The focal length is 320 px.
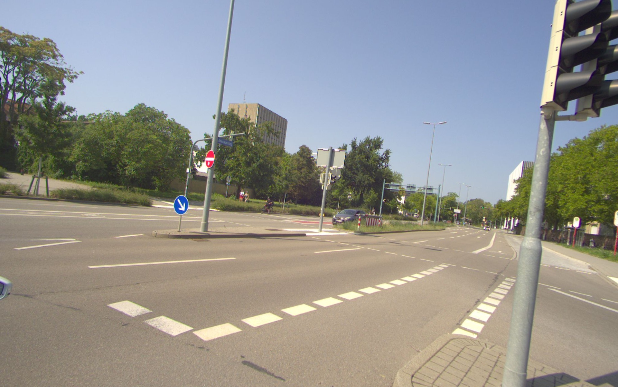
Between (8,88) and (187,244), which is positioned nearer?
(187,244)

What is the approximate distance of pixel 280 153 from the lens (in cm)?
4366

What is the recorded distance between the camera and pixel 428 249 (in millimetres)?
14906

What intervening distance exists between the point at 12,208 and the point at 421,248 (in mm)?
17048

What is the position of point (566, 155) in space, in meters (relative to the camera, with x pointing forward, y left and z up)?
(55.57, -44.84, 7.90)

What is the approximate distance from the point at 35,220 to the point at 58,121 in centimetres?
1108

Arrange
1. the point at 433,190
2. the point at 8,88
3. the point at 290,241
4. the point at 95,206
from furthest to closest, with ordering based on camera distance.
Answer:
the point at 433,190 → the point at 8,88 → the point at 95,206 → the point at 290,241

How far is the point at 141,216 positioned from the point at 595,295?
1734 centimetres

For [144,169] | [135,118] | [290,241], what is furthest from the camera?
[135,118]

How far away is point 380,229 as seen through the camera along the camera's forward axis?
71.6 feet

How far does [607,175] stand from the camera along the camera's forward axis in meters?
39.5

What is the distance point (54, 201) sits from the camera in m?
18.0

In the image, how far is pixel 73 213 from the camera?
1314 cm

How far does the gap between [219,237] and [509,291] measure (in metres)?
8.45

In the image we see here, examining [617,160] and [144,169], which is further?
[617,160]

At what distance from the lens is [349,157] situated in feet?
256

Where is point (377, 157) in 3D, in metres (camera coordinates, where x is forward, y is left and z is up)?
(77.47, -16.45, 10.37)

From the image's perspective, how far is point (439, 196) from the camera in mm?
61221

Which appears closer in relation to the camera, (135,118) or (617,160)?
(135,118)

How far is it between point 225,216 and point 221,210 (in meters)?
6.37

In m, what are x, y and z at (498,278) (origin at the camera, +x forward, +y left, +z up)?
(9.28, -5.50, -2.13)

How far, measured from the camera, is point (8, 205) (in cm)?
1333

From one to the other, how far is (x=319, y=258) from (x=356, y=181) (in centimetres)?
6687
